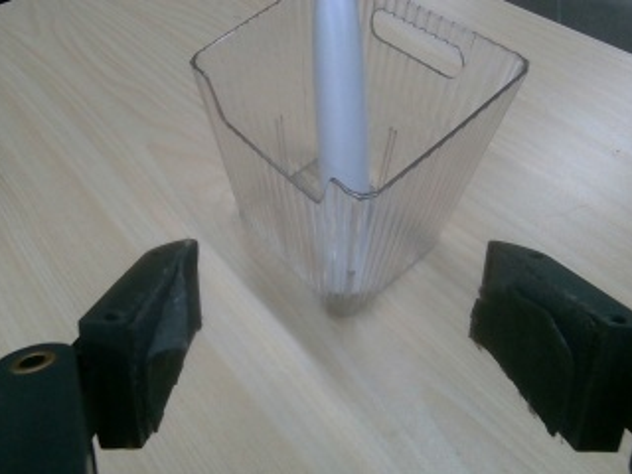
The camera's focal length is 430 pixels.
If you measured from the camera, would the surface at (222, 285) or the surface at (137, 97) be closer? Tell me briefly.
Answer:
The closer one is the surface at (222, 285).
If you measured from the camera, would the surface at (10, 147) or the surface at (332, 328) be closer? Tell me briefly.
Answer:
The closer one is the surface at (332, 328).
If you measured from the camera, would the surface at (508, 318) or the surface at (607, 107) be closer? Tell me briefly.
Answer:
The closer one is the surface at (508, 318).
From where this photo was taken, how far away is the surface at (350, 360)? Tell me briefly.
Answer:
Somewhere near 217mm.
